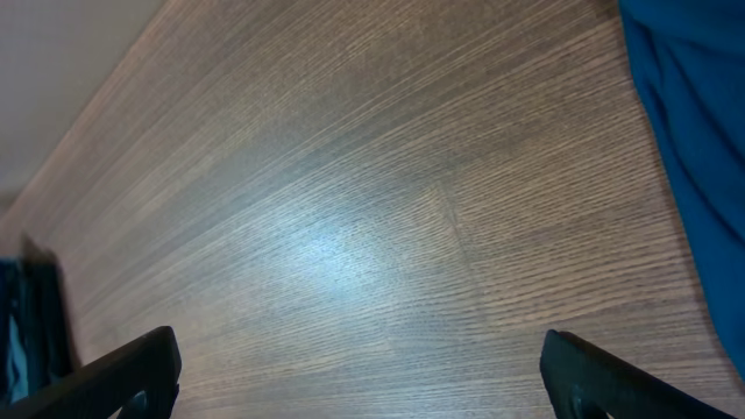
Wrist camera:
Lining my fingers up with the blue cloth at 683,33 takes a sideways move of 5.3 inches right.
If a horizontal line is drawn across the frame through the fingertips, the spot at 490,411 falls below it.
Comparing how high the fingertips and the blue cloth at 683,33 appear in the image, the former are lower.
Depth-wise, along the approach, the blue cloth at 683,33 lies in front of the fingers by 4.2 inches.
